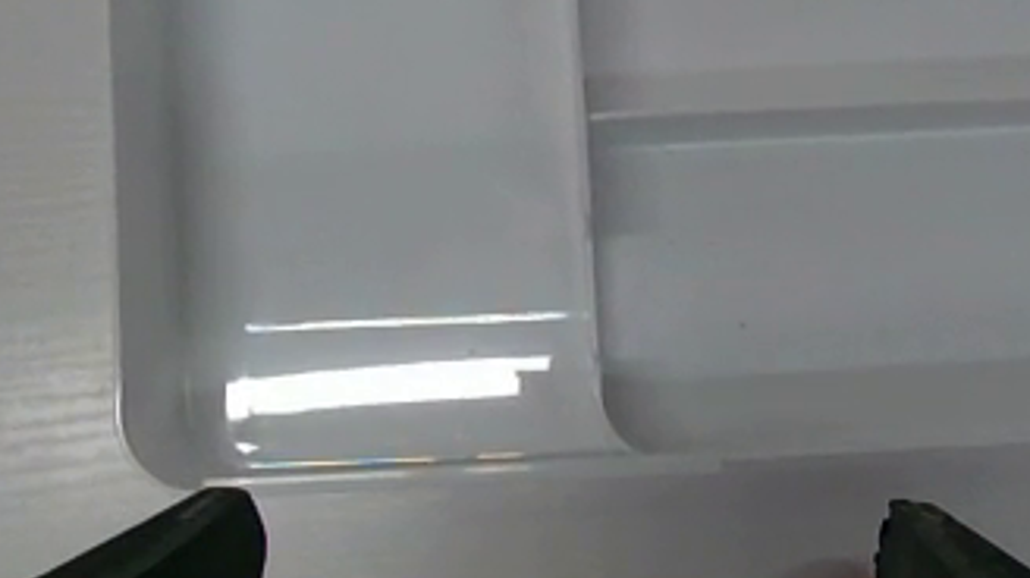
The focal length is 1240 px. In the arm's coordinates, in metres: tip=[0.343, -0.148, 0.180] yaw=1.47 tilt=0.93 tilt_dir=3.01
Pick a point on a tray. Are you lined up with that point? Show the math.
Tray: at (689, 42)
Going straight down, the gripper lands at: (552, 482)
Offset right in the picture ≈ 0.034 m
Offset up in the picture ≈ 0.112 m
Picture right, in the arm's axes = (cos(yaw), sin(yaw)) = (cos(1.47), sin(1.47)) = (0.101, 0.995)
Picture up, in the arm's axes = (-sin(yaw), cos(yaw)) = (-0.995, 0.101)
Move = offset right * picture right + offset up * picture up = 0.034 * (0.101, 0.995) + 0.112 * (-0.995, 0.101) = (-0.108, 0.045) m
Target = tip + move = (0.343, -0.148) + (-0.108, 0.045) = (0.235, -0.103) m
Length of the move = sqrt((-0.108)^2 + 0.045^2) = 0.117 m
Lined up (within 0.02 m)? 0.117 >= 0.02, so no
